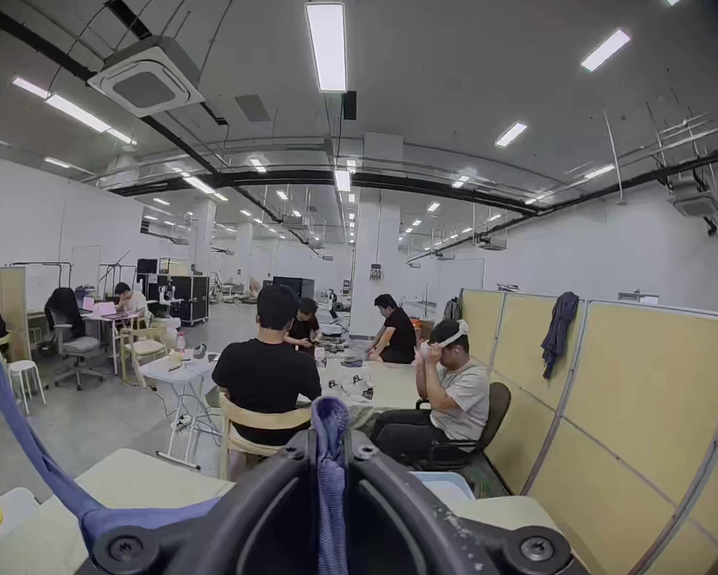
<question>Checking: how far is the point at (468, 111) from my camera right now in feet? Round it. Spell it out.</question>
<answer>Seventeen feet.</answer>
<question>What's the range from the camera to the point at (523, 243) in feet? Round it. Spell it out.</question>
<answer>Twenty-seven feet.</answer>
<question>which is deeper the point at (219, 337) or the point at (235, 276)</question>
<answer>The point at (235, 276).</answer>
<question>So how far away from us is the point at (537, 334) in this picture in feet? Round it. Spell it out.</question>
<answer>Five feet.</answer>
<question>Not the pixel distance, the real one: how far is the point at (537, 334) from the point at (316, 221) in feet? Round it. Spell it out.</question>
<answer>Twenty-five feet.</answer>
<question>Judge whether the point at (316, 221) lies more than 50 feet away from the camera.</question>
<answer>No.</answer>
